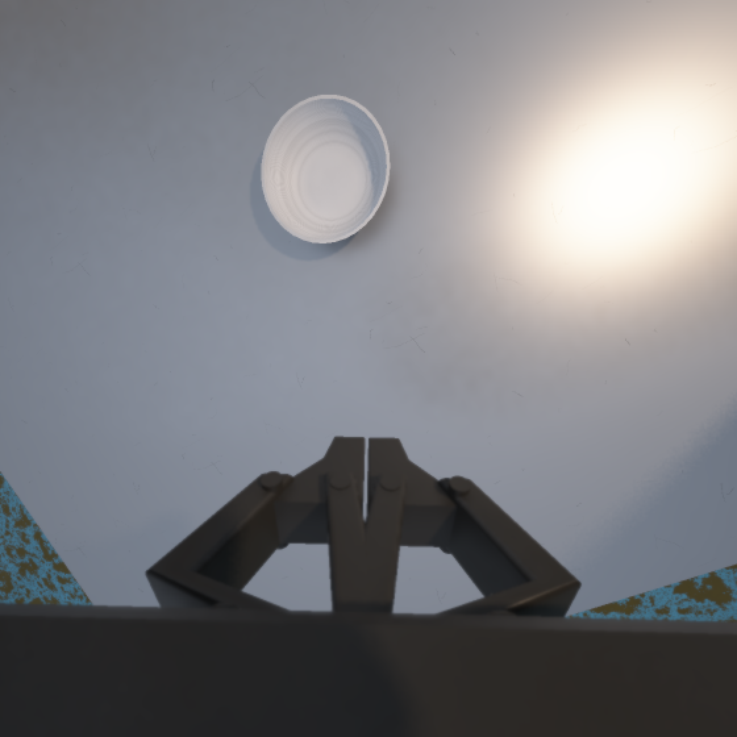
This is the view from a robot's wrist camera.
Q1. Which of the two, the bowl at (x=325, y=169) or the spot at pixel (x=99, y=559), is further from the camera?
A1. The spot at pixel (x=99, y=559) is further.

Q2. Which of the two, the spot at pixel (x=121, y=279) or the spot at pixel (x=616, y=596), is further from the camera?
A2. The spot at pixel (x=121, y=279) is further.

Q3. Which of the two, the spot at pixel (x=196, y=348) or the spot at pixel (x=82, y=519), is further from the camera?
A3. The spot at pixel (x=82, y=519) is further.

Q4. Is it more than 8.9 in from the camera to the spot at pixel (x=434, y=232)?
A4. yes

